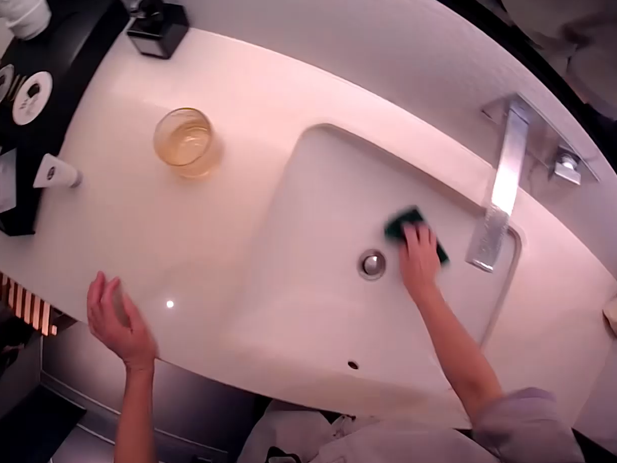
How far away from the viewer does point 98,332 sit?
1.162 ft

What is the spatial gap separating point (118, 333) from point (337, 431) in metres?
0.356

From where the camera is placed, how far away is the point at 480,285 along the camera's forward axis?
1.770 ft

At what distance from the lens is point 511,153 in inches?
11.70

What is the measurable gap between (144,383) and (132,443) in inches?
3.61

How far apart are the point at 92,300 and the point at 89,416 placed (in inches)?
57.84

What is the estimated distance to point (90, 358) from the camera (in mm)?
1143

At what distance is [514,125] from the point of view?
296 mm

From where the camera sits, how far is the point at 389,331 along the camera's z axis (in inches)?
22.95

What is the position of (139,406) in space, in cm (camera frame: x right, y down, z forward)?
(-23.3, 23.0, 32.3)

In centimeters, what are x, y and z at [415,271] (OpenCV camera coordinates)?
(19.2, 7.0, 53.1)

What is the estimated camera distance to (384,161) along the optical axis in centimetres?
55.2

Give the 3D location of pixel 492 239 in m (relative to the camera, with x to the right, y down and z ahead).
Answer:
(0.199, 0.005, 0.292)

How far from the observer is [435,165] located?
45.0cm

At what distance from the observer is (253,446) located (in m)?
0.419
